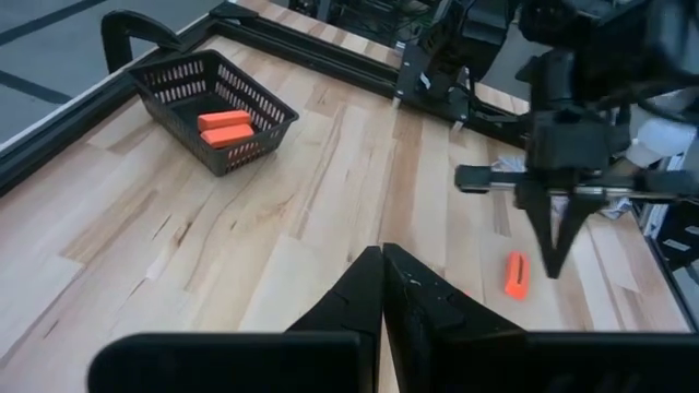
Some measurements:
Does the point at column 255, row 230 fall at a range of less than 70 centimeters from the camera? Yes
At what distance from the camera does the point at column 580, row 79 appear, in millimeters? The point at column 580, row 79 sits about 300 millimeters away.
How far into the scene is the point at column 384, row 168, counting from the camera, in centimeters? Estimated at 46.1 centimeters.
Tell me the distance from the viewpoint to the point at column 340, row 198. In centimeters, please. Approximately 40.6 centimeters.
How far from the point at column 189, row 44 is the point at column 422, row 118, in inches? Looks like 14.4 inches.
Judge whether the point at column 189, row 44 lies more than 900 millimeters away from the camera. No
